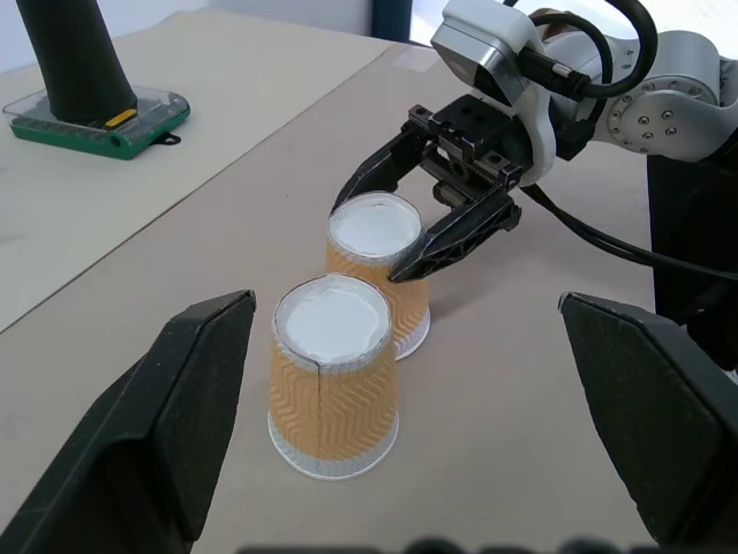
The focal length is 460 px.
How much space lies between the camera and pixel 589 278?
13.38 inches

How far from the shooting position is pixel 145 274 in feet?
1.070

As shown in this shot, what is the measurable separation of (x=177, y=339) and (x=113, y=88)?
47.5cm

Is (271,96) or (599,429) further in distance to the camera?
(271,96)

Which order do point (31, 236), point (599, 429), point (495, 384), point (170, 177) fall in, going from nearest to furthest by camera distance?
point (599, 429)
point (495, 384)
point (31, 236)
point (170, 177)

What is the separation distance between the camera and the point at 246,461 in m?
0.230

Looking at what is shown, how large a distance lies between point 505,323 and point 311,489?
16.3cm

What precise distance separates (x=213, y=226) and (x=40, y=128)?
0.231m

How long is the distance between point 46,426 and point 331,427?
0.158 metres

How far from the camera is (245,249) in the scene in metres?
0.350

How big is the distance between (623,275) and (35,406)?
1.291 ft

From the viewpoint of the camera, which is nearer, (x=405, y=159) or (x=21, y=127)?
(x=405, y=159)

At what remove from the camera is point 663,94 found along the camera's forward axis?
0.878ft

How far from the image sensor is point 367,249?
240 mm

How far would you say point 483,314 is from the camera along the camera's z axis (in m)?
0.311

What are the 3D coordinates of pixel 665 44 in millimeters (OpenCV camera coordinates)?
(181, -140, 273)

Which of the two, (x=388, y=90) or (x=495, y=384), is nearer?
(x=495, y=384)

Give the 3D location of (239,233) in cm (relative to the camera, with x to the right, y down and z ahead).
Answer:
(-10.1, -3.3, 36.4)

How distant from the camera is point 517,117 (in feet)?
0.867

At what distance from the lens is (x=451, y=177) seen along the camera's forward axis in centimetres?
29.3

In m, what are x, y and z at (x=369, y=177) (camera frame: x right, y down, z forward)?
(0.002, -0.063, 0.293)

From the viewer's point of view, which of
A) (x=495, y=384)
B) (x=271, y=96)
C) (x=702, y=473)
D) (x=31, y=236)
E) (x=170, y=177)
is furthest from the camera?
(x=271, y=96)

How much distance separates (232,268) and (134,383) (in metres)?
0.279
